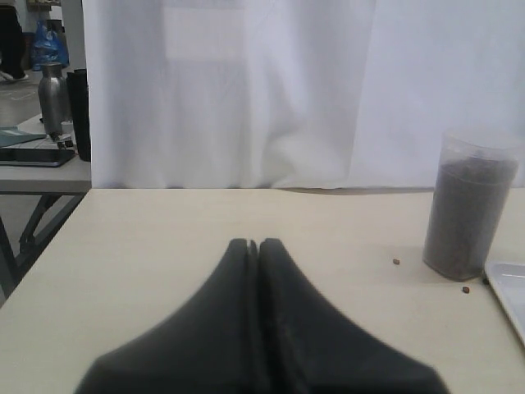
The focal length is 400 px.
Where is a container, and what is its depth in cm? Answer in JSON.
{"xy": [469, 217], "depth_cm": 46.8}
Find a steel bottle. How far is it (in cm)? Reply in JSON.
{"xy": [51, 98], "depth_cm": 104.2}
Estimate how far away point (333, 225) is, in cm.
63.6
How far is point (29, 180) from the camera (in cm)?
83.0
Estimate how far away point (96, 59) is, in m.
0.65
